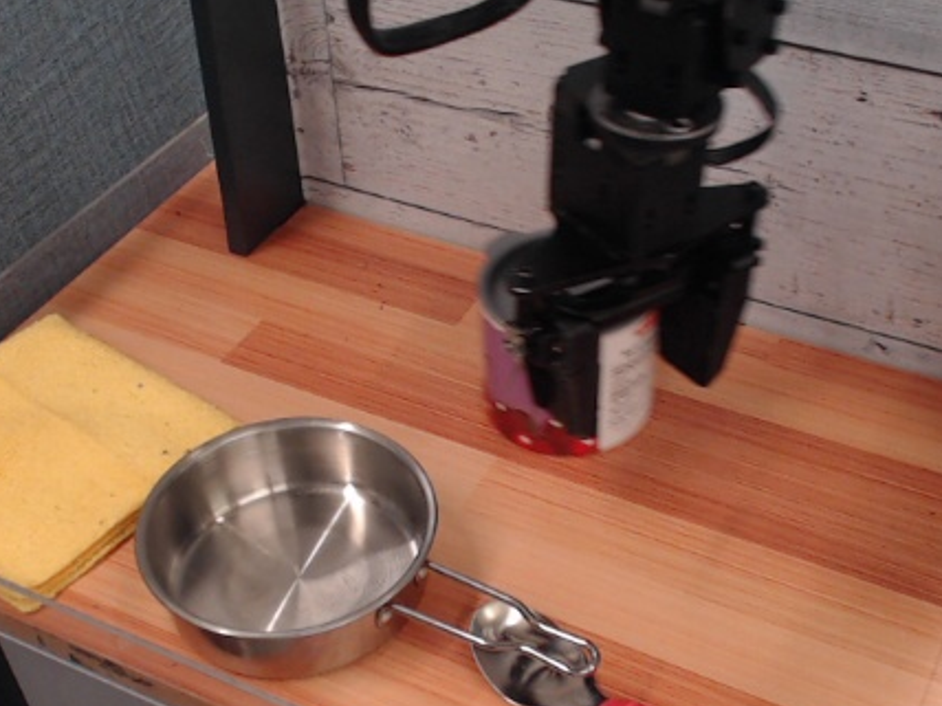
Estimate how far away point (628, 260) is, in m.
0.417
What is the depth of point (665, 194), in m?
0.409
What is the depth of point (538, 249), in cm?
41.8
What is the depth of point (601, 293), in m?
0.433
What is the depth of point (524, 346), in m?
0.423
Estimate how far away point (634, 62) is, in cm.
38.4
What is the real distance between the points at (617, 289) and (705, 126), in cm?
6.6
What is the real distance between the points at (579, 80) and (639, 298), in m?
0.073
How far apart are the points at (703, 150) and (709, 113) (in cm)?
1.5
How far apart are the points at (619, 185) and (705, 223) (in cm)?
4.1
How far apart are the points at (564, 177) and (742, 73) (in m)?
0.068
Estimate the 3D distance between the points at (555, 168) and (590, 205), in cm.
2.0
